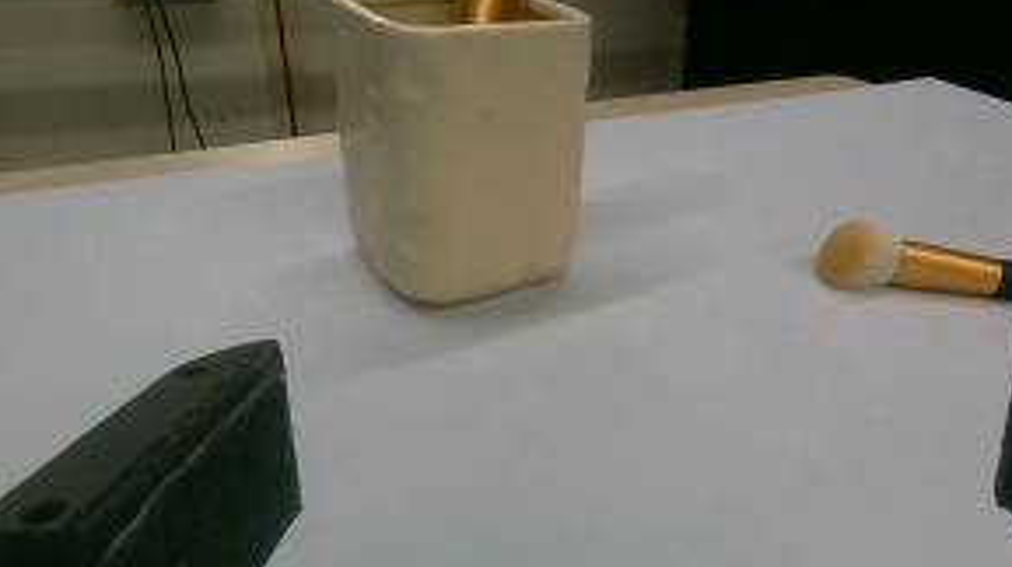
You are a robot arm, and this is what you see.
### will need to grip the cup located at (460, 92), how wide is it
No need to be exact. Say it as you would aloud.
nine centimetres

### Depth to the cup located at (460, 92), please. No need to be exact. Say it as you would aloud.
twenty-six centimetres

